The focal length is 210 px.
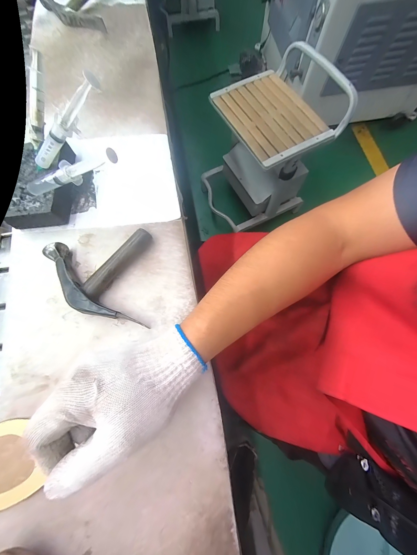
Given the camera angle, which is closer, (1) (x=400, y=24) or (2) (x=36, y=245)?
(2) (x=36, y=245)

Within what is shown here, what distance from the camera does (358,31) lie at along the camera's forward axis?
0.835 metres

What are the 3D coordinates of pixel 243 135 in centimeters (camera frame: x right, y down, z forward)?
(12.1, -48.5, 71.6)

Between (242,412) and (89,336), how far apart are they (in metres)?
0.263

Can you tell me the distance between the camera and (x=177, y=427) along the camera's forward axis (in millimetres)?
237

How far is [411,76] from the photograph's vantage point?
102.9 cm

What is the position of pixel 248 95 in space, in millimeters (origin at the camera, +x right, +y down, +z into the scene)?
(149, -673, 773)

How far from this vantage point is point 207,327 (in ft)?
0.665

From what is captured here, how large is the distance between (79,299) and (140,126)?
321 millimetres

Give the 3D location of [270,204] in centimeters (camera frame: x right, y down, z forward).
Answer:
(29.2, -34.4, 98.0)

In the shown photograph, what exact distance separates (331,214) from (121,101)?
0.427 meters

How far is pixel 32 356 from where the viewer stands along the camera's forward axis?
260 millimetres

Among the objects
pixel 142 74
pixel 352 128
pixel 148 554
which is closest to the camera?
pixel 148 554

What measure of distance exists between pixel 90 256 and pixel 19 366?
0.159 meters

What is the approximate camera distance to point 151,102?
39.4cm

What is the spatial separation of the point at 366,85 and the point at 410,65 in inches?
6.81

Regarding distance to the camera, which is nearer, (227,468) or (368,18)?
(227,468)

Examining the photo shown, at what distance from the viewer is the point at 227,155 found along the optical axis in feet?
3.312

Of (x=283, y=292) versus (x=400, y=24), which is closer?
(x=283, y=292)

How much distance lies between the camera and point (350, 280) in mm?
249

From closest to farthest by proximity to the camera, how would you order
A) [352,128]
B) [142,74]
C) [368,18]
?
[142,74] < [368,18] < [352,128]

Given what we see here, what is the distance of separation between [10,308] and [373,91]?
1700 millimetres

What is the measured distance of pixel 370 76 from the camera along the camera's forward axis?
999mm
